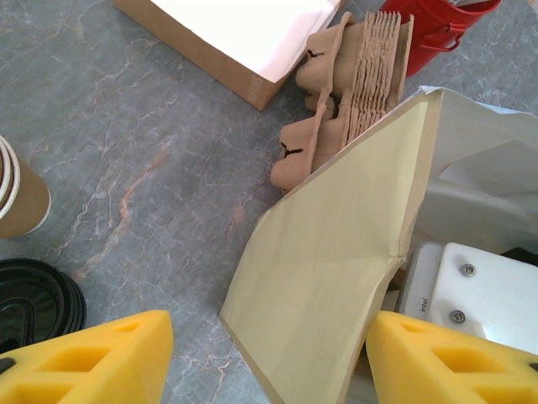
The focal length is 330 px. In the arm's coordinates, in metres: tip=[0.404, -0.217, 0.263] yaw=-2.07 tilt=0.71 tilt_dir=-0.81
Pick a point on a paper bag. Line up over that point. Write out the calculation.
Paper bag: pixel (324, 254)
Where the gripper would land: (209, 290)
Gap right in the picture ≈ 0.029 m
Gap up in the picture ≈ 0.022 m
Picture right, in the arm's axes = (cos(yaw), sin(yaw)) = (cos(-2.07), sin(-2.07)) = (-0.479, -0.878)
Picture up, in the arm's axes = (-sin(yaw), cos(yaw)) = (0.878, -0.479)
Move = gap right × picture right + gap up × picture up = 0.029 × (-0.479, -0.878) + 0.022 × (0.878, -0.479) = (0.005, -0.036) m
New position = tip + move = (0.404, -0.217) + (0.005, -0.036) = (0.409, -0.253) m
Length of the move = √(0.005² + (-0.036)²) = 0.036 m
Lined up to begin with (within 0.02 m)? 0.036 ≥ 0.02, so no
